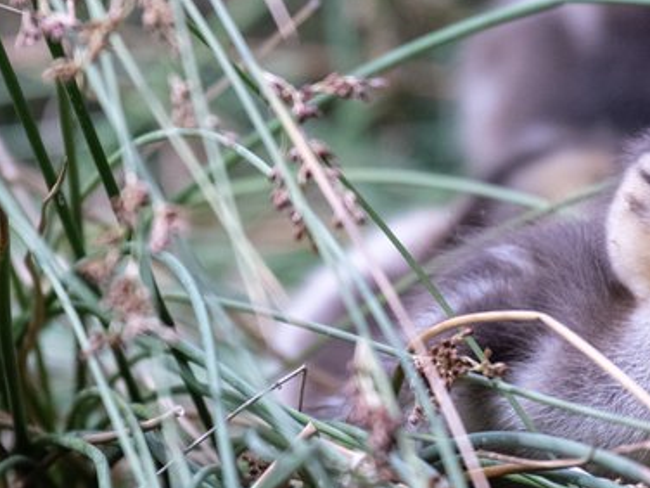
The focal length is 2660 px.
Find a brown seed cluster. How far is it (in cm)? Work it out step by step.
Location: (320, 89)
Edge pixels: (274, 92), (384, 85)
Size in pixels = √((384 − 274)² + (92 − 85)²) = 110 px
True size ≈ 2.0 cm
Depth = focal length × true size ÷ size in pixels = 2660 × 2.0 ÷ 110 = 48.4 cm
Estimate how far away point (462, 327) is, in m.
0.524
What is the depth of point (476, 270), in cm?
58.7
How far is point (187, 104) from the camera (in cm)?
46.0
